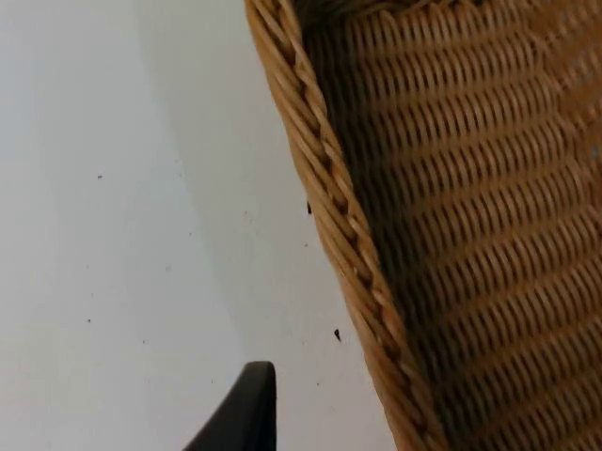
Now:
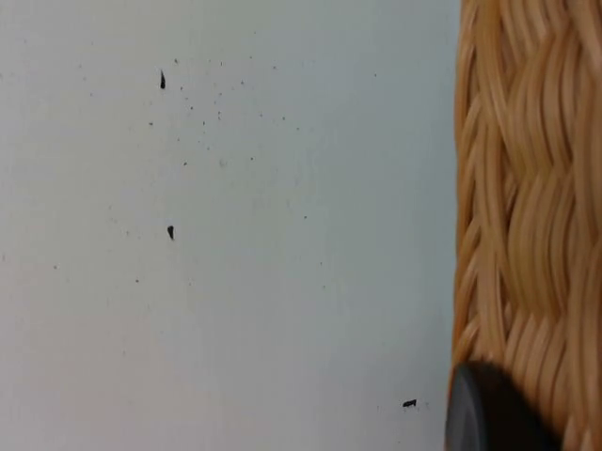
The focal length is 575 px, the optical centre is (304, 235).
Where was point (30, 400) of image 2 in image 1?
out of view
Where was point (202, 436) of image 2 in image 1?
out of view
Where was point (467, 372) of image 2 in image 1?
on the gripper
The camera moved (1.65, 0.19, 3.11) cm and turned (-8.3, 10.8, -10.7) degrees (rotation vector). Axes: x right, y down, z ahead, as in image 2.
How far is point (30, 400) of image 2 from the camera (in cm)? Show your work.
Same point in image 1: out of view, so can't triangulate
Depth: about 19.8 cm
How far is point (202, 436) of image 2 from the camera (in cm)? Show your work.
Same point in image 1: out of view, so can't triangulate
Depth: about 22.7 cm
